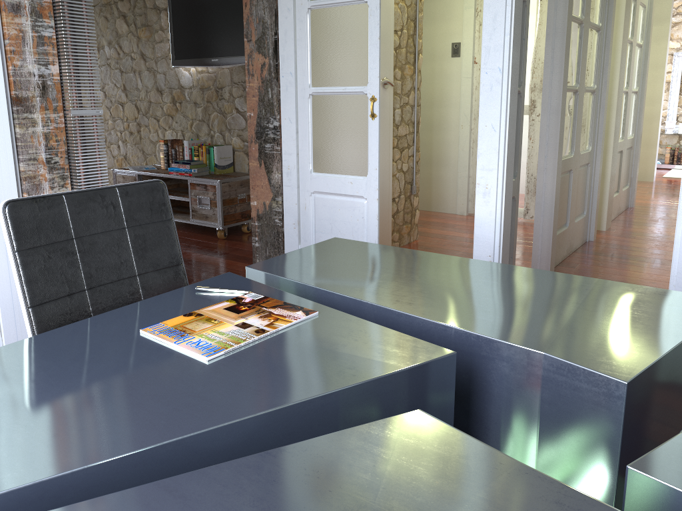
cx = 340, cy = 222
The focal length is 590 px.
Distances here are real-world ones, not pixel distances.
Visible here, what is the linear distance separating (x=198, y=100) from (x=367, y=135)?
2.90 meters

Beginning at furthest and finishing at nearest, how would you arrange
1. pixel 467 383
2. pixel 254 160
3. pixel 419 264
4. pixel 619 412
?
pixel 254 160 > pixel 419 264 > pixel 467 383 > pixel 619 412

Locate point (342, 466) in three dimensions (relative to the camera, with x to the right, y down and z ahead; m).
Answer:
(0.00, 0.32, 0.76)

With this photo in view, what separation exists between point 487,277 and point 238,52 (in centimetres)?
377

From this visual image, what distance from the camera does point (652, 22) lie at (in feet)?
19.0

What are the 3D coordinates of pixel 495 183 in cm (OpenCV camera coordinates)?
(68, -17, 260)

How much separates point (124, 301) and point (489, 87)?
5.82ft

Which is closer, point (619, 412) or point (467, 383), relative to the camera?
point (619, 412)

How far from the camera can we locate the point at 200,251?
175 inches

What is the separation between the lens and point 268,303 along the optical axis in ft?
4.45

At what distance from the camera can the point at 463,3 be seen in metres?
5.42

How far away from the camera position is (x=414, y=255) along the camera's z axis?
179 cm

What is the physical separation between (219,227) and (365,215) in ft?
6.53

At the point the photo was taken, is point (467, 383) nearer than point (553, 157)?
Yes

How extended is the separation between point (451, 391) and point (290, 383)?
32cm

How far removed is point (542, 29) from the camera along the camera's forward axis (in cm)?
510

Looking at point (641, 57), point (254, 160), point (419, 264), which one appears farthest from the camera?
point (641, 57)

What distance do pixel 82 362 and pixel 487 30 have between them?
2091 millimetres

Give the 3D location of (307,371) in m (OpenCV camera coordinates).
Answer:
(-0.06, 0.26, 1.03)

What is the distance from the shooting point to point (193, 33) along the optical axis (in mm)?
5047

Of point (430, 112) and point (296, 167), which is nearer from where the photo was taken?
point (296, 167)

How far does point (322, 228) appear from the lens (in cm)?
323

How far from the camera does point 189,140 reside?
5.53 metres
